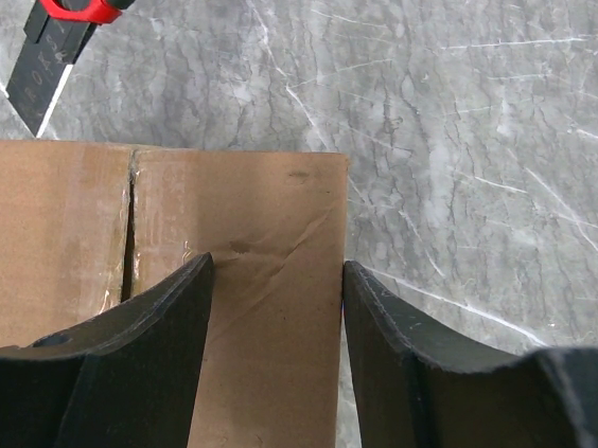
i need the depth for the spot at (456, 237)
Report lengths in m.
0.246
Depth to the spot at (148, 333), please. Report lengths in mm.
84
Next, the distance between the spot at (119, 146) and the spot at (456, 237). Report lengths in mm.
189
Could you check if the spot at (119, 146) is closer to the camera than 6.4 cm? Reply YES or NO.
NO
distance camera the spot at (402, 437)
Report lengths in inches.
2.7
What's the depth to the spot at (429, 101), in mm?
258
